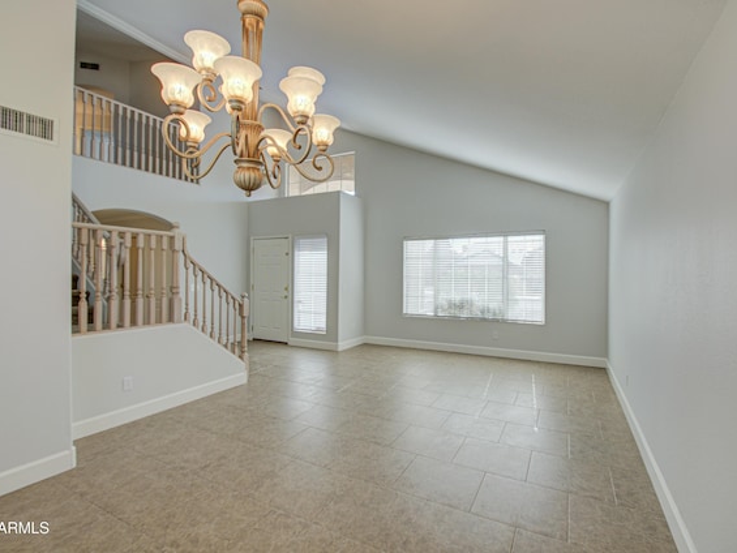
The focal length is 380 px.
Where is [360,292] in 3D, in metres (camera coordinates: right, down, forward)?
(-0.15, 0.32, 7.41)

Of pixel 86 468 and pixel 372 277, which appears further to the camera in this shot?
pixel 372 277

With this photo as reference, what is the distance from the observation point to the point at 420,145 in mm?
5983

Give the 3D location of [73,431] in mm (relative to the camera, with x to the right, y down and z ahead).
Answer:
(-2472, 1297, 3223)

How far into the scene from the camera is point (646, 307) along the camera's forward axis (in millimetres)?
2924

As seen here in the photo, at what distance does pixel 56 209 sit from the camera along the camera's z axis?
8.86ft

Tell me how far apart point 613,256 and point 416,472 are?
158 inches

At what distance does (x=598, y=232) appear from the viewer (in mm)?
5628

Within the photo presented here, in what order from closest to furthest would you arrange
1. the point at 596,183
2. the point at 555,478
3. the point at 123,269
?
1. the point at 555,478
2. the point at 123,269
3. the point at 596,183

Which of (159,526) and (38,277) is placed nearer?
(159,526)

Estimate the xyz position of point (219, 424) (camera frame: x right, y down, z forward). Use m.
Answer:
(-1.38, 1.37, 3.54)

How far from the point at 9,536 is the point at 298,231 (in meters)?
5.76

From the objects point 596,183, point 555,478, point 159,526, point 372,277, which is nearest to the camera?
point 159,526

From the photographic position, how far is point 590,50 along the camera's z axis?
1908 mm

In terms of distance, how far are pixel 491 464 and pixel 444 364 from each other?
3.01 m

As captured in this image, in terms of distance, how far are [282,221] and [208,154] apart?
174 centimetres

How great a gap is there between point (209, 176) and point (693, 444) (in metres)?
7.26

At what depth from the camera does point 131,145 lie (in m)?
5.94

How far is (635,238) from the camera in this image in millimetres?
3437

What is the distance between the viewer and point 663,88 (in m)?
2.12

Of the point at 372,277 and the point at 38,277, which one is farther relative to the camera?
the point at 372,277

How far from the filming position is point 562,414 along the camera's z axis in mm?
3818

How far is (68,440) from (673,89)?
4548mm
